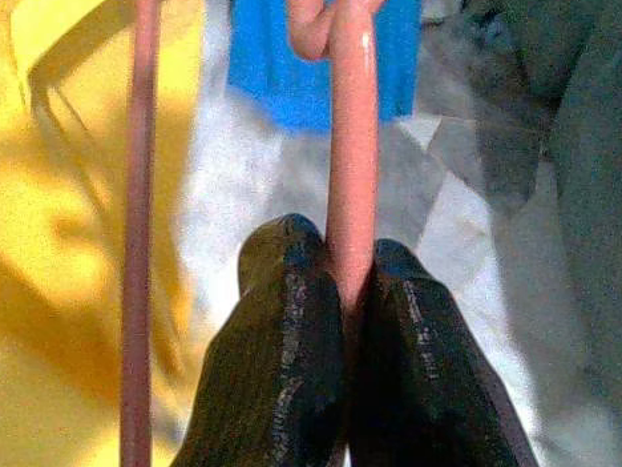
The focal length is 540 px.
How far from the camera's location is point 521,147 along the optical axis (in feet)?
3.538

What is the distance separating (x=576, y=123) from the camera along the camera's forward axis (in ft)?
2.882

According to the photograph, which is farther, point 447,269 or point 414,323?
point 447,269

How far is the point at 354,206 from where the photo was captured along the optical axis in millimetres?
84

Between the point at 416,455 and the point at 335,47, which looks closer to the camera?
the point at 416,455

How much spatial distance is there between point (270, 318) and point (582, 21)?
0.989m

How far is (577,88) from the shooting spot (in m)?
0.882

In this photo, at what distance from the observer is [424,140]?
43.37 inches

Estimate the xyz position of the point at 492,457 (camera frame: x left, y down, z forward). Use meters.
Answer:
(-0.019, 0.024, 0.058)

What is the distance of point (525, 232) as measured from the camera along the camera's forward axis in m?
0.973

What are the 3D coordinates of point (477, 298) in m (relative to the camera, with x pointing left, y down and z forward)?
(-0.281, 0.110, 0.913)

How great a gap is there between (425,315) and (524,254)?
95.1 centimetres

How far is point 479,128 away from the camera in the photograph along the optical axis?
43.77 inches

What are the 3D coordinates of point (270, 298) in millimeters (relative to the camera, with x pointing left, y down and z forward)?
(5, 8, 70)

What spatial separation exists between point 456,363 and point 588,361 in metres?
0.924

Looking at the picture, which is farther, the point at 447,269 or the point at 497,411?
the point at 447,269

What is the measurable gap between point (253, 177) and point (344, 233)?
3.255ft

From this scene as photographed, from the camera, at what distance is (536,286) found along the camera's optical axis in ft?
3.018

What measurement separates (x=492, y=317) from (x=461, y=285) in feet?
0.235

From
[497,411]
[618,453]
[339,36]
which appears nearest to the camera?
[497,411]

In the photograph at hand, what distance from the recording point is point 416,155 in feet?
3.552

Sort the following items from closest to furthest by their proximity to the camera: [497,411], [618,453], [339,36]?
[497,411], [339,36], [618,453]

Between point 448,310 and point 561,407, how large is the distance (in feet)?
2.911
